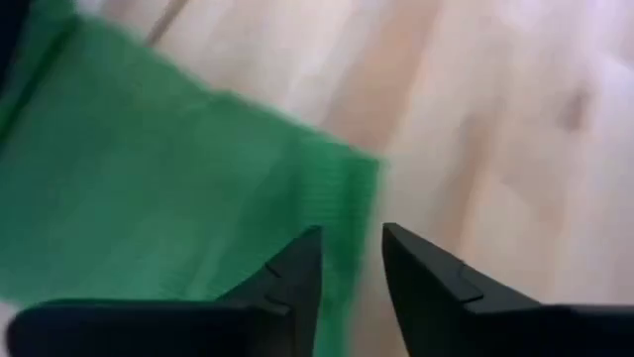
**Question:** How should I move — left/right, up/down — so the gripper aims at the green cloth at 165,181?
a: left: 6.7 cm / up: 1.4 cm
b: right: 6.7 cm / up: 1.4 cm
**Answer:** a

**Question:** how far till the fingertips are even with the green cloth at 165,181
**Answer:** 1.5 cm

